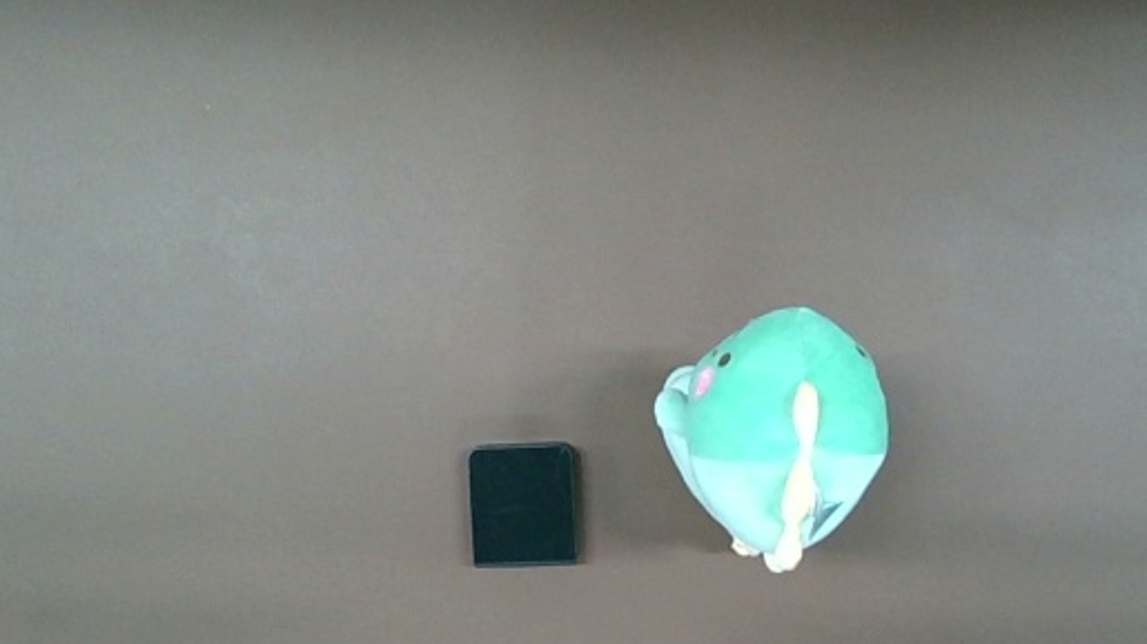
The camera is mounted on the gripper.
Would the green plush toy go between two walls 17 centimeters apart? yes
